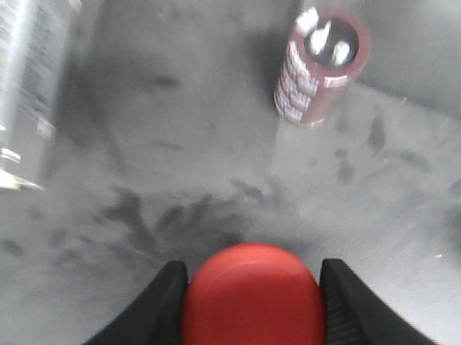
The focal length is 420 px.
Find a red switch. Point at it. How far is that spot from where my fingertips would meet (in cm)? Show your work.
Where the fingertips would meet: at (256, 289), depth ~ 12.0 cm
Red switch: at (252, 320), depth ~ 9.2 cm
Ahead = object depth - fingertip depth = 9.2 - 12.0 = -2.8 cm
Right of the fingertips ~ -0.1 cm
Down from the fingertips ~ 0.0 cm
Distance = sqrt(ahead**2 + right**2 + down**2) = sqrt((-2.8)**2 + (-0.1)**2 + 0.0**2) = 2.8 cm
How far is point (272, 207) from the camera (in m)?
0.216
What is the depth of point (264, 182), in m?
0.218
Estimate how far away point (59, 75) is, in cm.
19.8
